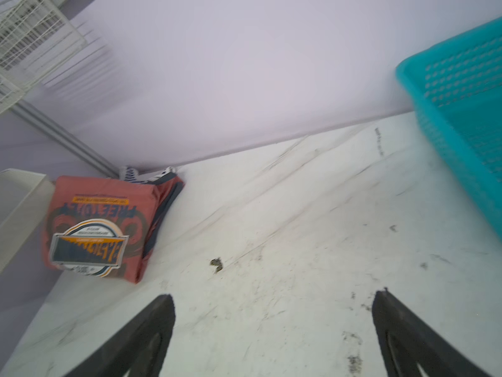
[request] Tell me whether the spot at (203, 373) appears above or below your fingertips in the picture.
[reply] below
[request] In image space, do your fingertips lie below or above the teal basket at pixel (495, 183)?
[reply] below
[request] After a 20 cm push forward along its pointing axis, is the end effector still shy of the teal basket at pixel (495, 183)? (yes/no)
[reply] no
